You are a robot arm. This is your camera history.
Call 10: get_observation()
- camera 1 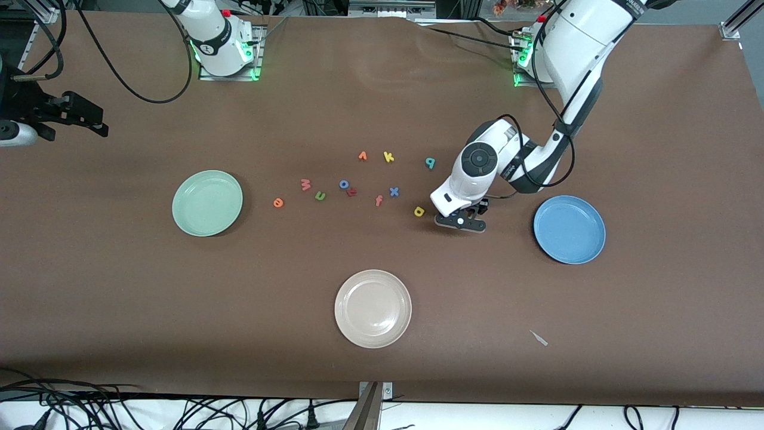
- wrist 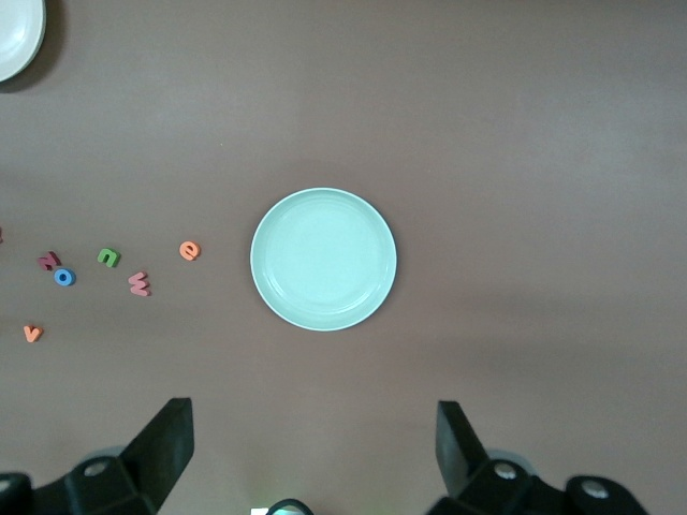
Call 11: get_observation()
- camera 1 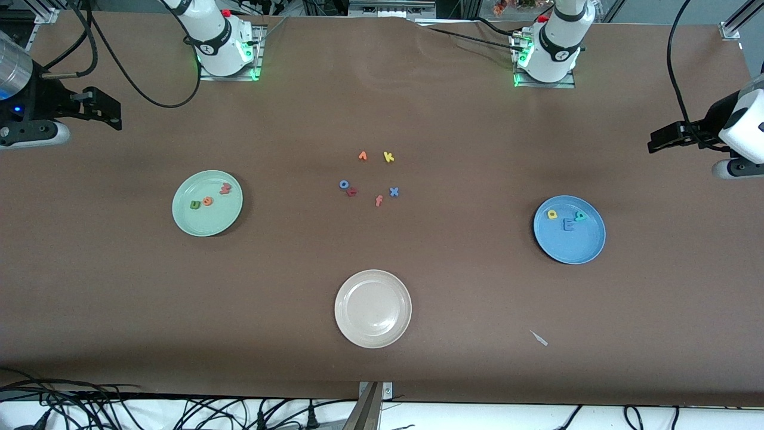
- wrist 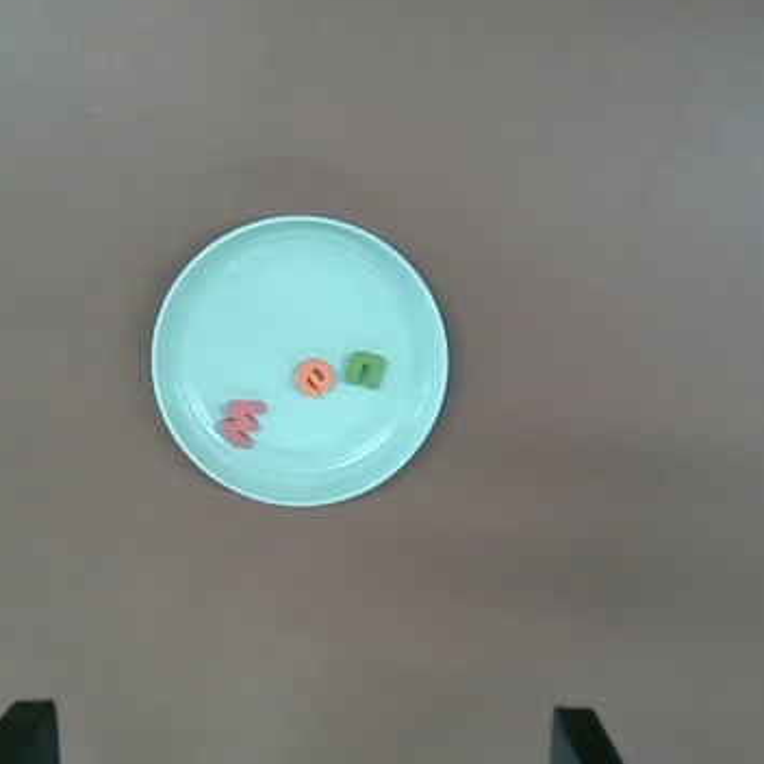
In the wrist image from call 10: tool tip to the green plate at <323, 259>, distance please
42.6 cm

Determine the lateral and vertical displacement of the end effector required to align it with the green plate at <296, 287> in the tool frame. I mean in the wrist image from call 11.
left 3.4 cm, then up 10.2 cm

